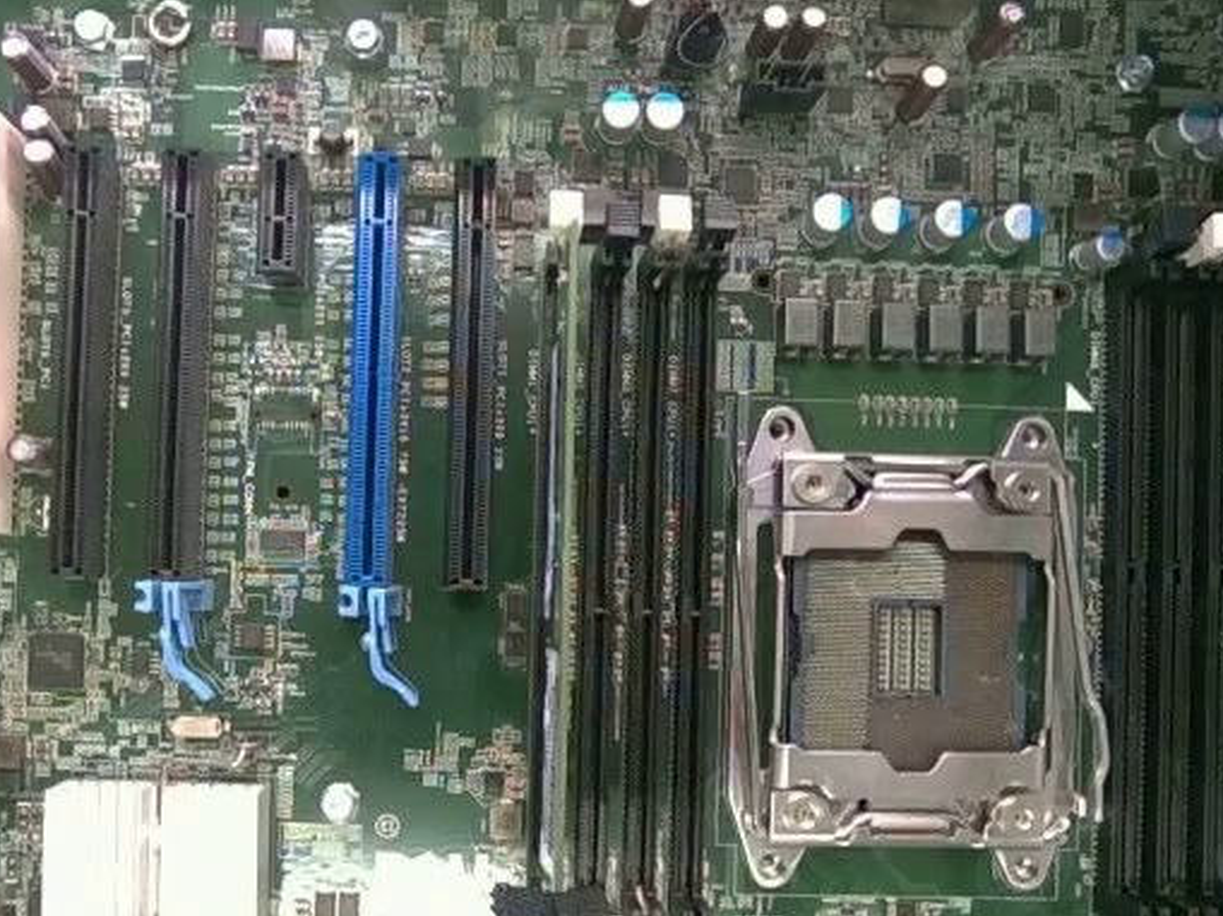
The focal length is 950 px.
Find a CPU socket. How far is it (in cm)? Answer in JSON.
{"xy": [909, 650], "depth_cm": 20.5}
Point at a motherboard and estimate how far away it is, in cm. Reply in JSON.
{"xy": [659, 445], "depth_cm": 20.5}
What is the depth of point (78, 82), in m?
0.205
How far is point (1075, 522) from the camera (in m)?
0.207
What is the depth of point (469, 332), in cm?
20.4
